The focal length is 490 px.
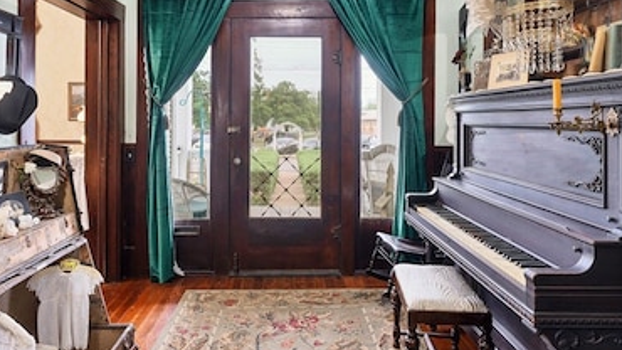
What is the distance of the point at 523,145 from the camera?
2.15 meters

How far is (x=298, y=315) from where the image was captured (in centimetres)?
327

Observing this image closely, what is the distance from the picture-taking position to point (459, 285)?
2324 mm

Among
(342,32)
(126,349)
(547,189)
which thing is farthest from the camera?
(342,32)

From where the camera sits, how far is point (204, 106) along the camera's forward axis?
3992mm

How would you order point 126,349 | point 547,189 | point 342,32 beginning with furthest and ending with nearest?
1. point 342,32
2. point 126,349
3. point 547,189

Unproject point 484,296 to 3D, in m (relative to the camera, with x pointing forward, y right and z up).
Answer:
(2.69, 0.91, -0.63)

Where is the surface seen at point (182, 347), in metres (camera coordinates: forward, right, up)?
(2.80, -0.72, -0.95)

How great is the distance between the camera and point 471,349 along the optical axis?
285 centimetres

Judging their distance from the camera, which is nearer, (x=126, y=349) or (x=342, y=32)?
(x=126, y=349)

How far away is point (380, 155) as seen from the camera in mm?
4102

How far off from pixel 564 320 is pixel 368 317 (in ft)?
6.00

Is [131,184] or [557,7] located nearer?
[557,7]

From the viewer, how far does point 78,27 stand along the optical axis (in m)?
4.79

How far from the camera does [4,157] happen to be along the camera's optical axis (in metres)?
2.06

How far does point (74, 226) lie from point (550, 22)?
231cm

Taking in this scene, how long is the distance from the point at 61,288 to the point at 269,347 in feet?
3.78

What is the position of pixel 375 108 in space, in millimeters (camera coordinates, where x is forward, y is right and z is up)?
(4055, 525, 553)

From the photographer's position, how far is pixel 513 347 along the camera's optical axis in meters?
2.39

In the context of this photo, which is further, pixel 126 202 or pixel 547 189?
pixel 126 202

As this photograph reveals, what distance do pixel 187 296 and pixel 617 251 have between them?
9.25ft

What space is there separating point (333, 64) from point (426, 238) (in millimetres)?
1774

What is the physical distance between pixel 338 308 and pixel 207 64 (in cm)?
214
